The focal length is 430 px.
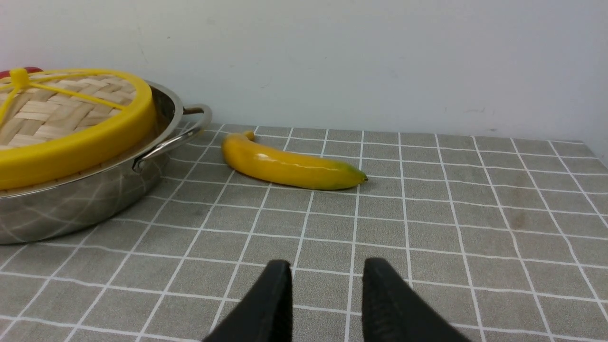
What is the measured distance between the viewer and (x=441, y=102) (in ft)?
1.851

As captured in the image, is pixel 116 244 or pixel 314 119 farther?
pixel 314 119

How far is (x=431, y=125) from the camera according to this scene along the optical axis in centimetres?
58.4

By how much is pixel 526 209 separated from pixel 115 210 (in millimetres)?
402

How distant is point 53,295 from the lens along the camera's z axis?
1.094 ft

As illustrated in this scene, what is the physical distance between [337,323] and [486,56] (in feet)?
1.255

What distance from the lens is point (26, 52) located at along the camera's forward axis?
0.577 meters

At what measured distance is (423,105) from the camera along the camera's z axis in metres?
0.569

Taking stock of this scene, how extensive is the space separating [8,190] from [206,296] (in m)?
0.178

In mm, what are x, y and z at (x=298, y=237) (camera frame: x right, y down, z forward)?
(-13, 54, 395)

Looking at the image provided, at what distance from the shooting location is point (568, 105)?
0.550m

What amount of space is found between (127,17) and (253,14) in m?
0.159

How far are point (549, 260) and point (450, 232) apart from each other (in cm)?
8.4

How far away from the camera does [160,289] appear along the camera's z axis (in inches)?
13.44

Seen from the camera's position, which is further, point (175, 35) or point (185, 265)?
point (175, 35)

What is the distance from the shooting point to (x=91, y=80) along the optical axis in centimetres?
44.2

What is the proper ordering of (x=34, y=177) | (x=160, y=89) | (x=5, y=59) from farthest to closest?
(x=5, y=59), (x=160, y=89), (x=34, y=177)

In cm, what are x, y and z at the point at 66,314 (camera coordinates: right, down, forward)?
(-18.2, 10.0, 31.9)

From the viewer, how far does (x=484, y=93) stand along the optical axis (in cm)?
55.2

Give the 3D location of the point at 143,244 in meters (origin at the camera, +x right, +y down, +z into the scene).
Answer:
(-0.151, 0.059, 0.384)

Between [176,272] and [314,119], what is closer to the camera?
[176,272]

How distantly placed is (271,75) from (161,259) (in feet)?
0.957

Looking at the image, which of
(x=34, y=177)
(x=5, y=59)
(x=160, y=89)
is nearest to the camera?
(x=34, y=177)
